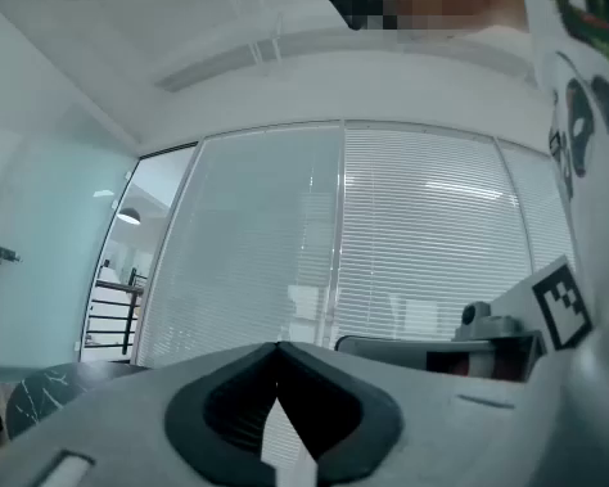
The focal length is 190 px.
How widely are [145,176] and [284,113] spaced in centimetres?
177.8

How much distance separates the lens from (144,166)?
1.638 m

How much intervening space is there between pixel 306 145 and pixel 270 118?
0.409 meters

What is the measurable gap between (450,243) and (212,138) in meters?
1.786

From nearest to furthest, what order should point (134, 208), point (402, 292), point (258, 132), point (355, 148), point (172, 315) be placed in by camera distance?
point (402, 292) < point (172, 315) < point (355, 148) < point (258, 132) < point (134, 208)

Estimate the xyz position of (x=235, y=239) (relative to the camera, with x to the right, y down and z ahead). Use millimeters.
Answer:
(-382, -23, 1037)

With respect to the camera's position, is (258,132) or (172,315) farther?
(258,132)

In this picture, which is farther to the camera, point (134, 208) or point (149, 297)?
point (134, 208)

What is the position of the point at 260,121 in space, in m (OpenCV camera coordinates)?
(-0.310, -0.924, 1.300)

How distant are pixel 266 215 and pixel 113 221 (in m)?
1.679

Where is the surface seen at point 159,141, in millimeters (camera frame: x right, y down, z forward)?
(-1410, -1045, 1498)

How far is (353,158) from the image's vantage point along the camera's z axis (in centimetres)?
110.1

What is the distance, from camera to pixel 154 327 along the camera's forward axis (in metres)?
0.918

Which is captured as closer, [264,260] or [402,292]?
[402,292]

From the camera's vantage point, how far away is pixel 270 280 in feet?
3.057

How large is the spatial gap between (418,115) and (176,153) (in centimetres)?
201.8

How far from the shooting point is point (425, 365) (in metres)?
0.092

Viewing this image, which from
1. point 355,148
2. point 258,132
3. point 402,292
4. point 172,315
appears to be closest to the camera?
point 402,292

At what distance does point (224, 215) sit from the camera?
1.104 m

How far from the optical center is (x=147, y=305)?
96.9 cm

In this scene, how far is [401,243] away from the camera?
35.40 inches

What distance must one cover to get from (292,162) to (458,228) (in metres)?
0.991

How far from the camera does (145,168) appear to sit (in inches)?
65.88
